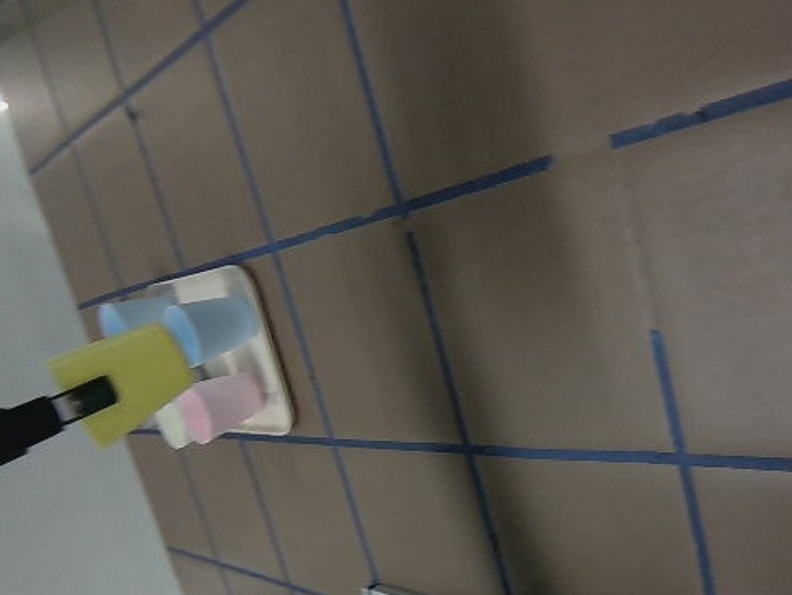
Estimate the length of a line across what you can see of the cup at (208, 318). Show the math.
Real span ≈ 6.4 cm
Edges: (200, 301), (225, 350)
Apparent span = √((225 - 200)² + (350 - 301)²) = 55 px
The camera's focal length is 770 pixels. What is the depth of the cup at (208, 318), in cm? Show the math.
Depth = focal length × real span / apparent span = 770 × 6.4 / 55 = 89.6 cm
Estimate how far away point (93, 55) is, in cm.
100.8
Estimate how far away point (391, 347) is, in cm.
78.1
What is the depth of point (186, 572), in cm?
145.9
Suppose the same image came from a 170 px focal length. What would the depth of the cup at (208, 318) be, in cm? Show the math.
Depth = focal length × real span / apparent span = 170 × 6.4 / 55 = 19.8 cm
